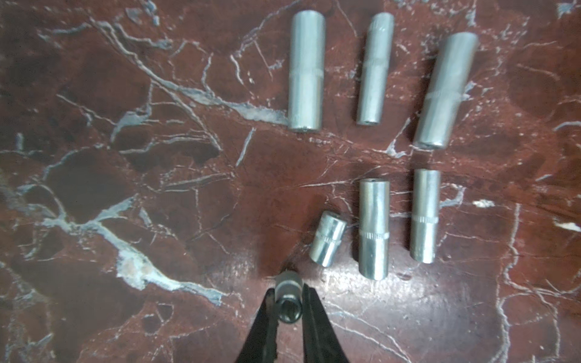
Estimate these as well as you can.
Behind the small short socket at [288, 294], at a greater camera distance, sits the surface at [354, 322], by 32 mm.
For the surface at [429, 181] versus the surface at [152, 326], closer to the camera is the surface at [429, 181].
The camera sees the surface at [502, 98] at a depth of 106 mm.
From the small short socket at [288, 294] to the surface at [238, 86] it is 99 mm.
Measured from the camera, the surface at [348, 94] is 107 mm away.
The depth of the surface at [238, 86] is 108 mm.
